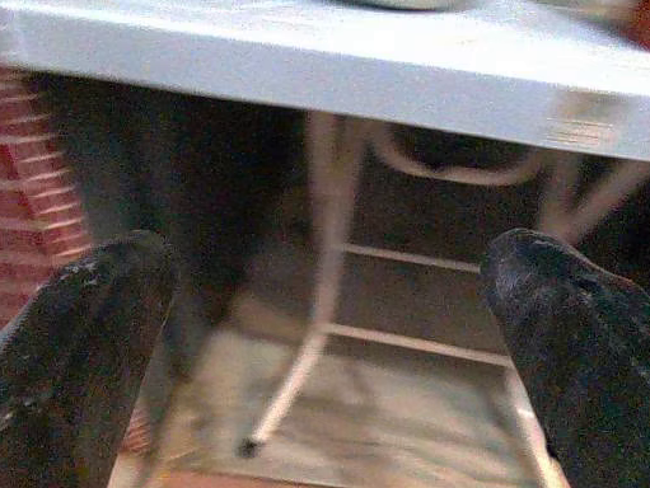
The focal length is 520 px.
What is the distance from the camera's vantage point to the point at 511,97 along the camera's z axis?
29.1cm

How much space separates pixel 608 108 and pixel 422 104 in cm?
9.8

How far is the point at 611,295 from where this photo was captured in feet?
0.243

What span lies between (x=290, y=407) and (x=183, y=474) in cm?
20.4

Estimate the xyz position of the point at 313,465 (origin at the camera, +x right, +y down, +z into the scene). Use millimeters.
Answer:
(-20, 357, 840)

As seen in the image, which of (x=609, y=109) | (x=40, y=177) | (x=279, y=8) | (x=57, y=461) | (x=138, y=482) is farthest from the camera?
(x=138, y=482)

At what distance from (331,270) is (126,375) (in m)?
0.777

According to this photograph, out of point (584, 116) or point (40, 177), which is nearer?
point (584, 116)

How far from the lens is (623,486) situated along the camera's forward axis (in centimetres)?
6.7

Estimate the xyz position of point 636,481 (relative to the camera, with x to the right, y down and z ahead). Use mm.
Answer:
(37, 28, 65)

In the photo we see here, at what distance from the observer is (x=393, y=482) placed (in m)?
0.834

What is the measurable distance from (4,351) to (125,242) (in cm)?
3.0

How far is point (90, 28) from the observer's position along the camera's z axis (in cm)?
31.0

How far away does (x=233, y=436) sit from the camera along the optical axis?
0.863 meters

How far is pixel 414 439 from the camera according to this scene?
0.885 m

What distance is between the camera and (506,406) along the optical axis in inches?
37.28

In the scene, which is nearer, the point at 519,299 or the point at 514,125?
the point at 519,299

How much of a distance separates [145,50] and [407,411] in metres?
0.778

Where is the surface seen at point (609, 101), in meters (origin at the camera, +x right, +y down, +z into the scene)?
(0.153, -0.077, 0.284)

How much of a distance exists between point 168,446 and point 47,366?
87.6 cm

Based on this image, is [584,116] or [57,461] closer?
[57,461]

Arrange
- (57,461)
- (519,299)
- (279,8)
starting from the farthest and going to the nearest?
1. (279,8)
2. (519,299)
3. (57,461)

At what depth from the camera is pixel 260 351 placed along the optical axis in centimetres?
98.8
